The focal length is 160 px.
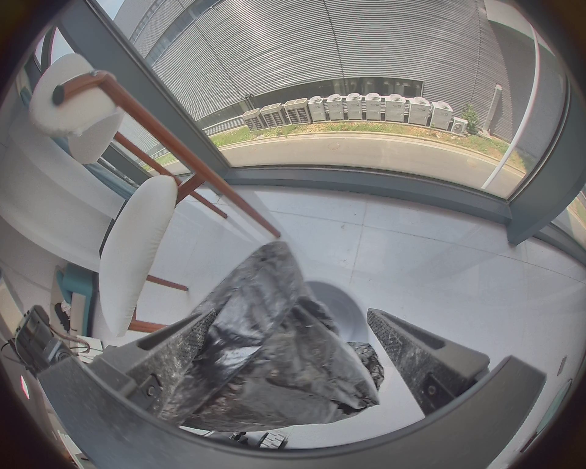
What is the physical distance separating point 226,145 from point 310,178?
0.487 meters

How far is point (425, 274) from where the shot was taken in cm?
40.9

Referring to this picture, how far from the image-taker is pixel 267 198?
29.33 inches

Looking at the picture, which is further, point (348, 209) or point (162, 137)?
point (348, 209)

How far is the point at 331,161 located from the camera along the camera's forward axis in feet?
2.024

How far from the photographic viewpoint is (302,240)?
1.968 feet

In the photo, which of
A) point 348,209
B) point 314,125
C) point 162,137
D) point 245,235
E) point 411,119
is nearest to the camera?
point 162,137

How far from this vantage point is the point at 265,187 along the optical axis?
780 millimetres

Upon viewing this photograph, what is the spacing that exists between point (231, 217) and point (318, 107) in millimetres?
616

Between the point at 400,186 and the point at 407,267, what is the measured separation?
28.9 cm

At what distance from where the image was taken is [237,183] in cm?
85.2

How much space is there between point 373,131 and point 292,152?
0.345 m

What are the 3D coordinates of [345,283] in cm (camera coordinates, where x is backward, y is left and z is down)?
(-49.0, -17.5, 15.4)

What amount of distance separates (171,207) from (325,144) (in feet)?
1.793

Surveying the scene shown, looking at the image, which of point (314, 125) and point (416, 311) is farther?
point (314, 125)

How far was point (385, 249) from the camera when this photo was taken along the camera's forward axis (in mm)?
488

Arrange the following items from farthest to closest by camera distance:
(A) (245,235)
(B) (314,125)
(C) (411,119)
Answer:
(A) (245,235) > (B) (314,125) > (C) (411,119)

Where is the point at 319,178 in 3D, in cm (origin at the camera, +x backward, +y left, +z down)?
(-62.9, -11.5, -23.4)

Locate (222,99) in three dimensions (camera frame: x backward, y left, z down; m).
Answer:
(-0.471, 0.267, -0.528)

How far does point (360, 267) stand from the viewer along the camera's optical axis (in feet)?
1.620

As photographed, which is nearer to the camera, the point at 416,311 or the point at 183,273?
the point at 416,311

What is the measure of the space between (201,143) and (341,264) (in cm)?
86.2

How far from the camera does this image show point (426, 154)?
0.396 m
